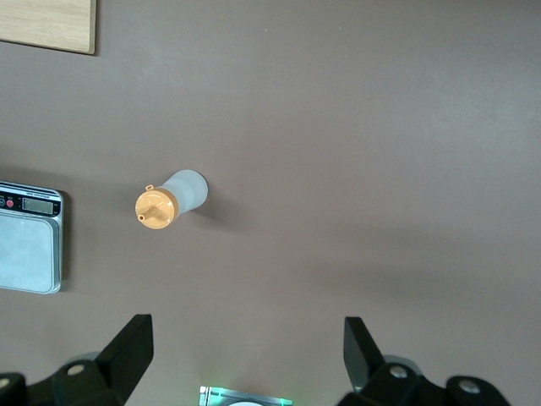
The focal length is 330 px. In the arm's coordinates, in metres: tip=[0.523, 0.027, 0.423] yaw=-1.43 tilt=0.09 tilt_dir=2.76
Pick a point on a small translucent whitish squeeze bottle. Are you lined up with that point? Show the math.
Small translucent whitish squeeze bottle: pixel (184, 190)
Spot straight below the gripper: (274, 191)
Error right in the image ~ -0.133 m
Error up in the image ~ 0.017 m
Image right, in the arm's axes = (cos(yaw), sin(yaw)) = (cos(-1.43), sin(-1.43)) = (0.140, -0.990)
Image up, in the arm's axes = (-sin(yaw), cos(yaw)) = (0.990, 0.140)
Move = error right * image right + error up * image up = -0.133 * (0.140, -0.990) + 0.017 * (0.990, 0.140) = (-0.002, 0.134) m
Target = tip + move = (0.523, 0.027) + (-0.002, 0.134) = (0.521, 0.161) m
Length of the move = sqrt((-0.002)**2 + 0.134**2) = 0.134 m
Lined up (within 0.02 m)? 0.134 >= 0.02, so no
